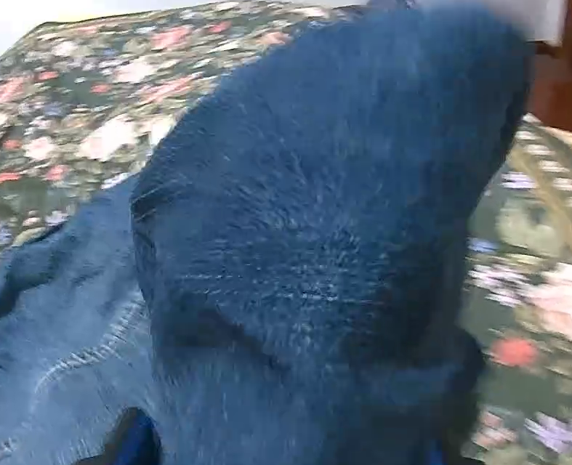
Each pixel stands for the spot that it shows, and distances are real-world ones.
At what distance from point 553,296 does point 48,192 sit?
39.0 centimetres

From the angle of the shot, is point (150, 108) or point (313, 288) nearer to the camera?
point (313, 288)

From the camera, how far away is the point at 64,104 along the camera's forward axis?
1.775 feet

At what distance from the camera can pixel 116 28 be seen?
0.643 m

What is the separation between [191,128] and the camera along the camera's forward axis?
0.094m

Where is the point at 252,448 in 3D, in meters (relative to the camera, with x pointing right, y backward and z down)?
(-0.006, -0.077, 0.041)

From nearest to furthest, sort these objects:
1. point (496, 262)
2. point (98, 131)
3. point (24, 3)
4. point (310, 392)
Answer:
point (310, 392) → point (496, 262) → point (98, 131) → point (24, 3)

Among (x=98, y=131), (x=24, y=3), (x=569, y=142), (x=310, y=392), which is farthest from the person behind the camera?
(x=24, y=3)

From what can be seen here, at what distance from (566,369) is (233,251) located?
183mm

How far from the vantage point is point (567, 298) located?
0.214m

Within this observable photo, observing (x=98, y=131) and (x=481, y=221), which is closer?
(x=481, y=221)

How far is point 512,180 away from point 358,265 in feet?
0.835

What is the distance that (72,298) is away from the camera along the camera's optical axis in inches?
8.51

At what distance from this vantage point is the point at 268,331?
0.079 meters

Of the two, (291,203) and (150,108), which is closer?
(291,203)

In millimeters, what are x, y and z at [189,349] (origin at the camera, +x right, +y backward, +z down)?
(-19, -85, 23)

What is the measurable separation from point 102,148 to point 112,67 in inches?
12.05

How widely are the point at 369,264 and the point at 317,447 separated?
1.39 inches

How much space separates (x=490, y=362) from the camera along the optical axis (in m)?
0.189

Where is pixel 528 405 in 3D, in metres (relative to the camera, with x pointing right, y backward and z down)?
(0.109, -0.166, 0.073)

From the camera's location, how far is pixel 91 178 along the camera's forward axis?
13.90 inches

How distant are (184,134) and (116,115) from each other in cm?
34.7

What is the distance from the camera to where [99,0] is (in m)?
1.204
